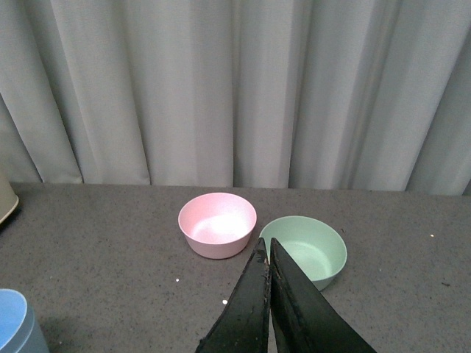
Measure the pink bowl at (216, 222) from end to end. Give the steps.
Physical size ≈ 11.3 cm
Endpoints: (179, 225), (254, 225)
Size in pixels = 254 - 179 = 75 px
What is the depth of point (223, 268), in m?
0.422
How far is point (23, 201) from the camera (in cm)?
55.6
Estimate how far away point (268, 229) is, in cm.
43.0
